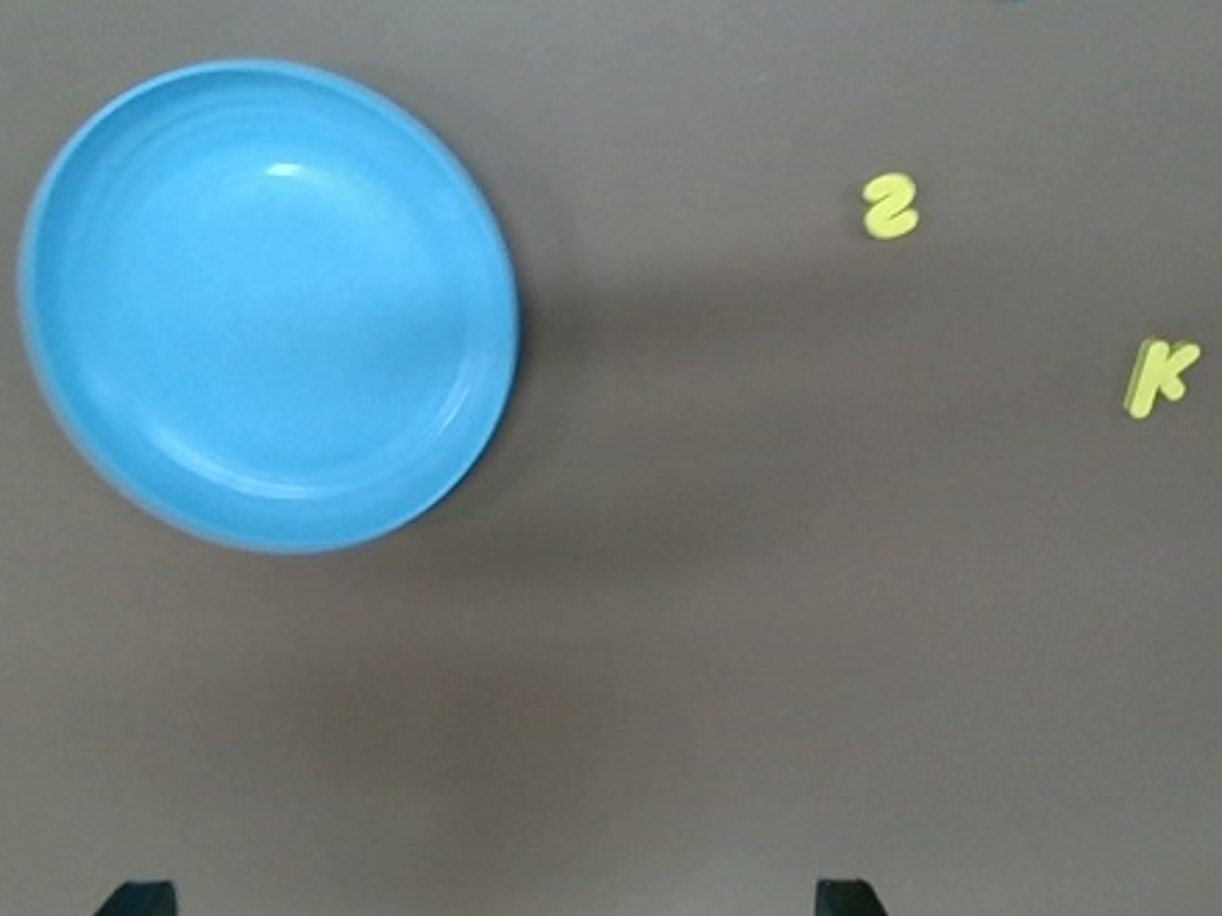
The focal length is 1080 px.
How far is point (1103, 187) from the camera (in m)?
0.43
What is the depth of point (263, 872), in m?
0.56
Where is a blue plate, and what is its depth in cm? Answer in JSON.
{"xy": [271, 288], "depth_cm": 44.4}
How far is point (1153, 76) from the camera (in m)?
0.42
